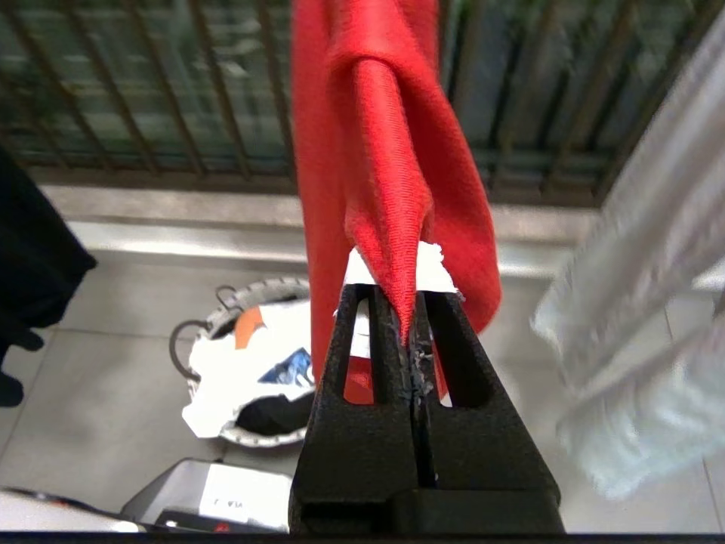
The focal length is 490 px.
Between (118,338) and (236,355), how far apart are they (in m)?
0.663

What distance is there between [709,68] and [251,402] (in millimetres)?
887

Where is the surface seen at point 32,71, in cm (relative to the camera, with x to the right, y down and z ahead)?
(-76.8, -46.5, 111.1)

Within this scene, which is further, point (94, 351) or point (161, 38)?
point (94, 351)

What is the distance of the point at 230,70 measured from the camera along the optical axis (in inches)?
41.28

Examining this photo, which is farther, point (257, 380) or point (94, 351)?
point (94, 351)

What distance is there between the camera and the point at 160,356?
4.701 ft

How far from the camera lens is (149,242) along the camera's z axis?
59.87 inches

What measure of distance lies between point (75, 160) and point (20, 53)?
35.5 cm

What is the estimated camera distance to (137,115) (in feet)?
3.922

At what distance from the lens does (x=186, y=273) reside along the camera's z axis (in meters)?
1.569

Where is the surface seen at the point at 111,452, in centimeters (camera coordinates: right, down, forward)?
(-68.0, 48.6, 129.8)

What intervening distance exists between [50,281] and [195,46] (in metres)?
0.547

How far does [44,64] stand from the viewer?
108.6cm

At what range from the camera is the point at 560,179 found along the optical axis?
4.013 ft

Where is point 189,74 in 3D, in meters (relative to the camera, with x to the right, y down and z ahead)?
(-0.384, -0.435, 1.069)

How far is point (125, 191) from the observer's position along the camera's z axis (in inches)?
54.41

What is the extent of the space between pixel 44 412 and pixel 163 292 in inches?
18.43

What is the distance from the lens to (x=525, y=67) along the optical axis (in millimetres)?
961

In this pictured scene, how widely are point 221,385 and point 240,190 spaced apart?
54.9 cm
